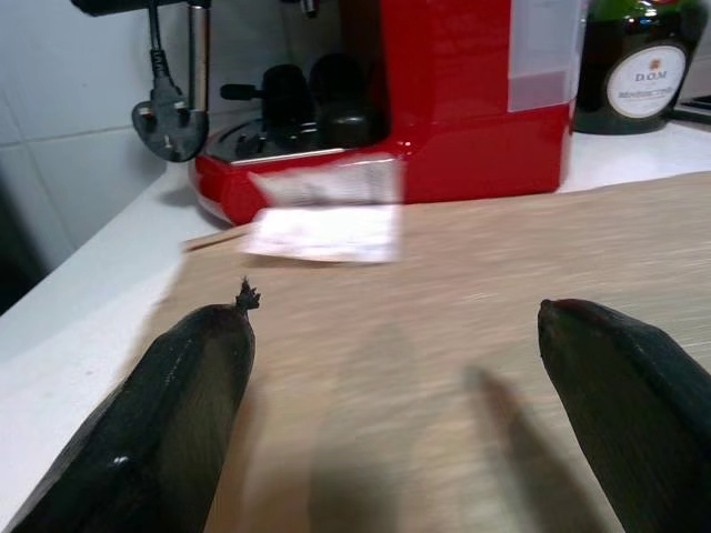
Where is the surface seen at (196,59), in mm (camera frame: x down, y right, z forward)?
(-123, -95, 261)

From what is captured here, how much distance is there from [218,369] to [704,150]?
1.315 feet

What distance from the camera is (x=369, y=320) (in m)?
0.183

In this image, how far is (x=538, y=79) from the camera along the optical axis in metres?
0.259

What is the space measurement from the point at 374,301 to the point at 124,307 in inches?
4.97

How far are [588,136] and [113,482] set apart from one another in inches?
17.68

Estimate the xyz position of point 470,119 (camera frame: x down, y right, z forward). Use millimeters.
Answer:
(-88, 66, 263)

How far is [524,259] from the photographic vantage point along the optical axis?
0.213 m

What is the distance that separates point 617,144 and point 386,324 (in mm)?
309

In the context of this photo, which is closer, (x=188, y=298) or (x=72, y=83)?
(x=188, y=298)

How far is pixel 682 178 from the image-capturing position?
0.923 feet

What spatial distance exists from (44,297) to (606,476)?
0.899 feet

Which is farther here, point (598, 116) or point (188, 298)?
point (598, 116)

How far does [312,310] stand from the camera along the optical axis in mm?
194

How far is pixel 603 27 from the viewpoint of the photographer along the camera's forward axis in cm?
36.6

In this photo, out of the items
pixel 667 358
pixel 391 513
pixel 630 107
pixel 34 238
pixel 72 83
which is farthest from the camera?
pixel 34 238

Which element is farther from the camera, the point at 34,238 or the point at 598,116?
the point at 34,238

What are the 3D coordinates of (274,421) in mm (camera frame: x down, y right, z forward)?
(48, -26, 140)

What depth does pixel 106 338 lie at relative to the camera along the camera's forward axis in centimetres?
19.9

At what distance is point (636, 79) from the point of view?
1.202 feet

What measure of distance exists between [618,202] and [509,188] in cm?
6.2

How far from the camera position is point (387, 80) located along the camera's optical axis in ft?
0.853

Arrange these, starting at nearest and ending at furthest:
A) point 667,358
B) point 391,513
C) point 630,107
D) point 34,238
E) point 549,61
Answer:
point 667,358
point 391,513
point 549,61
point 630,107
point 34,238
